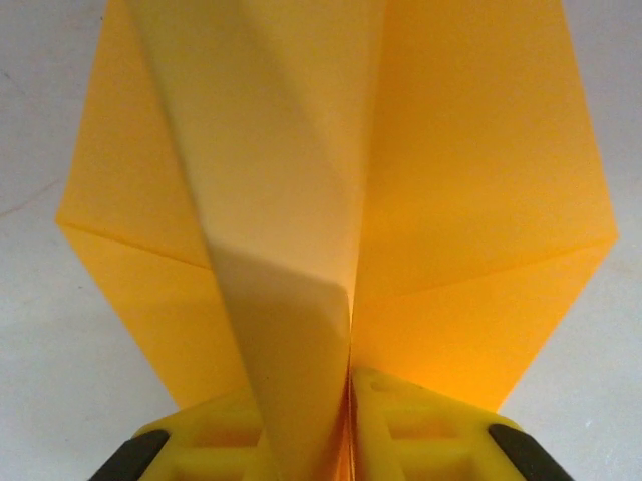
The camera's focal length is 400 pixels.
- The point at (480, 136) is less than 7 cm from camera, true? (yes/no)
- no
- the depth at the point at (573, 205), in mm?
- 93 mm
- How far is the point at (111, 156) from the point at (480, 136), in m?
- 0.084 m
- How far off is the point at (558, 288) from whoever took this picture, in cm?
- 9.8 cm
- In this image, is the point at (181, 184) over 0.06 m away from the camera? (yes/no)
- yes
